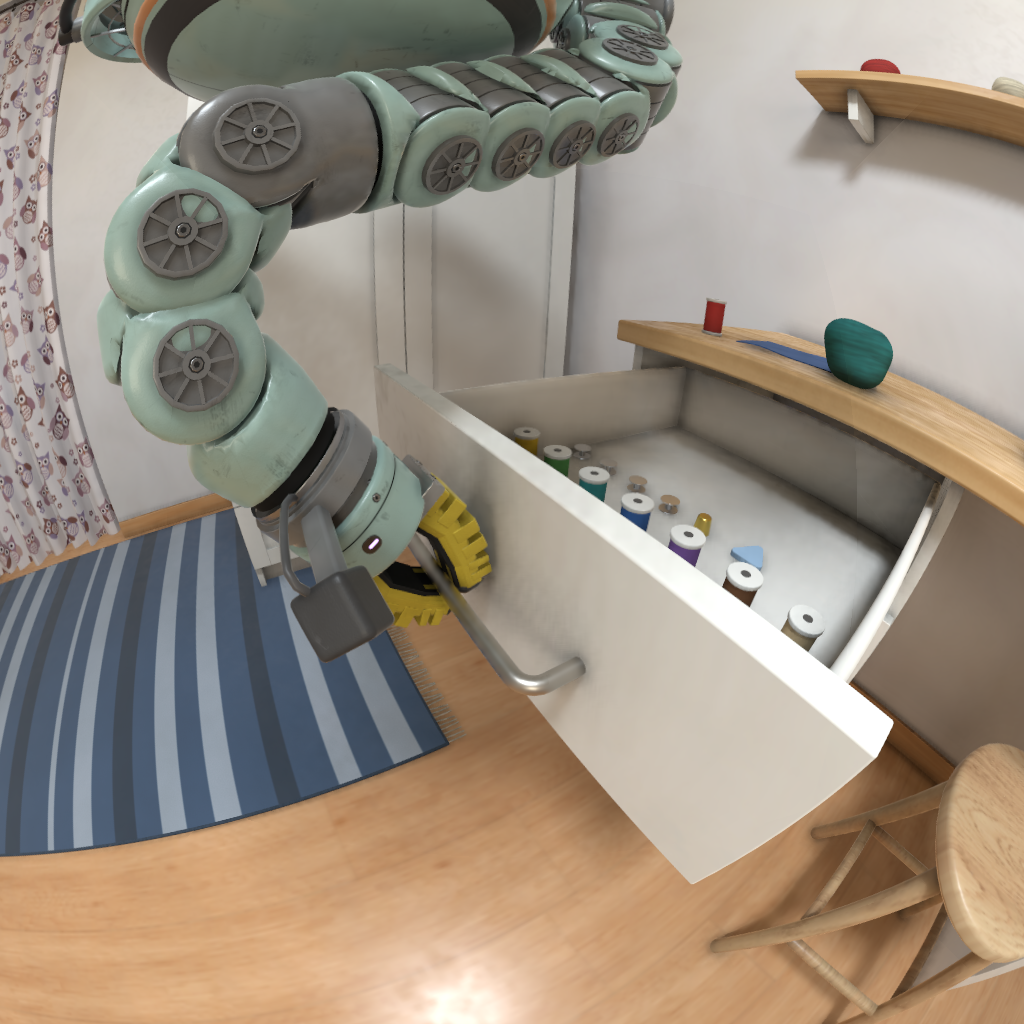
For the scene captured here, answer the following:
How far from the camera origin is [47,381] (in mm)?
863

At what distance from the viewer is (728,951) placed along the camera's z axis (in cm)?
37.4

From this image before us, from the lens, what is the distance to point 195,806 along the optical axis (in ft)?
1.819

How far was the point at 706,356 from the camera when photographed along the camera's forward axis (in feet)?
1.412

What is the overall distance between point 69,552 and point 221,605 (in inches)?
38.84

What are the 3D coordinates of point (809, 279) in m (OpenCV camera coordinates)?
(0.616, -0.481, 0.675)

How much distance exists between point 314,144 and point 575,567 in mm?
207

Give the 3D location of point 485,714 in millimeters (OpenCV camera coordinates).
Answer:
(-55, 417, 840)

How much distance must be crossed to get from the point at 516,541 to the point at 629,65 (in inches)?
12.88

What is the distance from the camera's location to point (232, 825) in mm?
550

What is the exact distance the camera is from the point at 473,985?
379 millimetres

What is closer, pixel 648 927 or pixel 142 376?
pixel 142 376

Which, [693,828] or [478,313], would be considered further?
[478,313]

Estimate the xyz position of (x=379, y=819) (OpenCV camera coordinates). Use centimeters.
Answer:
(-23.5, 54.6, 62.4)

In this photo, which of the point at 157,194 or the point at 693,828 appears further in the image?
the point at 693,828

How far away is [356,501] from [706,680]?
0.153 metres

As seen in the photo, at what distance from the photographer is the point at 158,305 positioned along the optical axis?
0.327 feet

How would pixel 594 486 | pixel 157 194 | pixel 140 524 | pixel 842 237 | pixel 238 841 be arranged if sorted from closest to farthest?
pixel 157 194 < pixel 594 486 < pixel 238 841 < pixel 842 237 < pixel 140 524

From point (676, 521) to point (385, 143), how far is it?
0.387 m

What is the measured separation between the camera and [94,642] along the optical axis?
2.685 feet

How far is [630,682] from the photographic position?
6.81 inches

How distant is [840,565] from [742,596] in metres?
0.195

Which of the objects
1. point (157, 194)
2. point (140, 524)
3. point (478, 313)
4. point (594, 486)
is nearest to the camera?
point (157, 194)
